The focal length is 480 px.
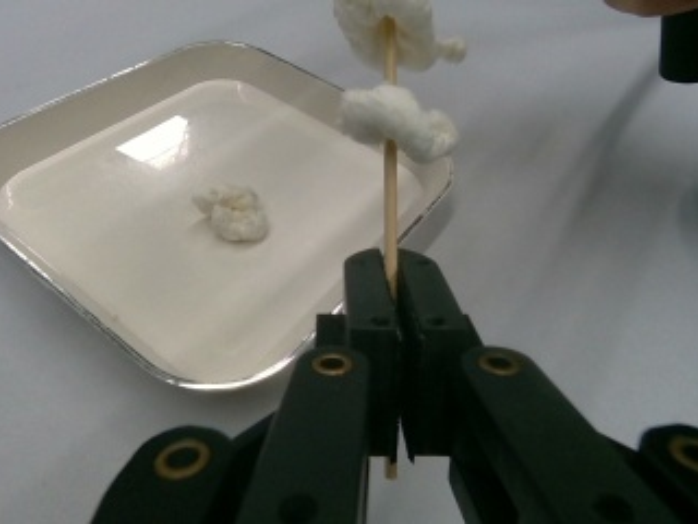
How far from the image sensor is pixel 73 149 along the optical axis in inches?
7.82

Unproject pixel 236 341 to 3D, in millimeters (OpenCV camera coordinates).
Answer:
(-37, 26, 153)

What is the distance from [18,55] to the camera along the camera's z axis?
0.241m

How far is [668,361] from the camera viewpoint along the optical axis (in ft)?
0.569

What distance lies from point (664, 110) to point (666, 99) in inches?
0.62

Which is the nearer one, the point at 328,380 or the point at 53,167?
the point at 328,380

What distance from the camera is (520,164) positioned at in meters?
0.238

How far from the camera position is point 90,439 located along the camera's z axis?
0.425ft

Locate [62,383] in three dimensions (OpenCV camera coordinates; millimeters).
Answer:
(-86, 36, 138)

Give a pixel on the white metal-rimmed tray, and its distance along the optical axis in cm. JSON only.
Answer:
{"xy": [38, 132], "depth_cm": 18.7}

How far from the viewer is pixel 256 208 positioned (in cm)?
17.9

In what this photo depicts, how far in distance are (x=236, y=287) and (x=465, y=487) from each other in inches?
4.58

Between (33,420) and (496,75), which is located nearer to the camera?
(33,420)

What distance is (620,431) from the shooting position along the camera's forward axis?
0.504 ft

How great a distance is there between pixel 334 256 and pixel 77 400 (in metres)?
0.097

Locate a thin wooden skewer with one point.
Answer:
[391, 201]

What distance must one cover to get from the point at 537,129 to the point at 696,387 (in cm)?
15.0

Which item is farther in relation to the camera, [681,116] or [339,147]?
[681,116]

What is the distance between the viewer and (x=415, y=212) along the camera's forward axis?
19.9 cm
